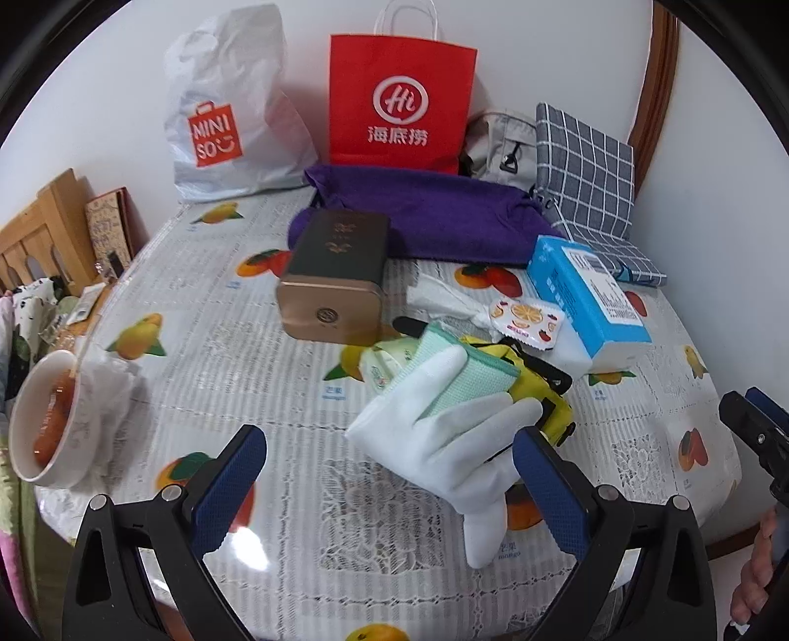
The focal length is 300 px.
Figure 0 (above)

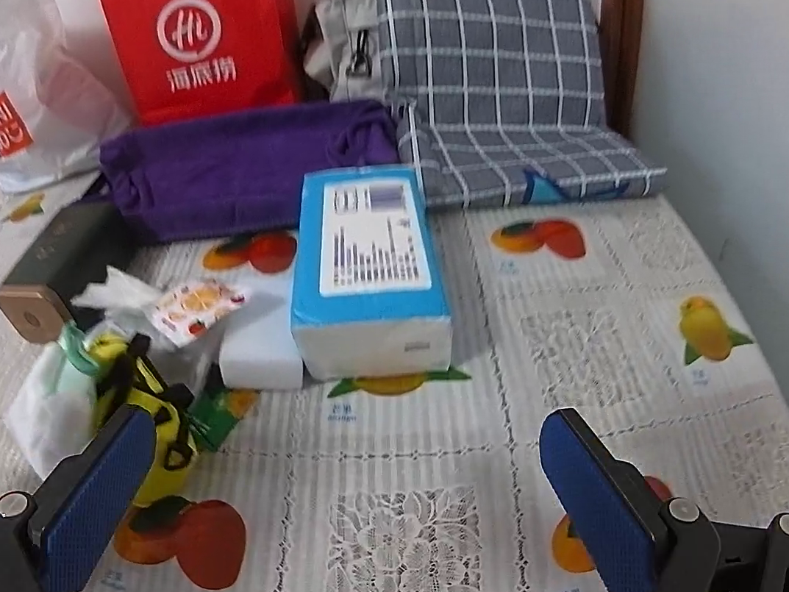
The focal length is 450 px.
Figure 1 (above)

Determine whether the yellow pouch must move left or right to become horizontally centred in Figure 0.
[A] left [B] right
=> A
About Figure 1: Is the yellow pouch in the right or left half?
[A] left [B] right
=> A
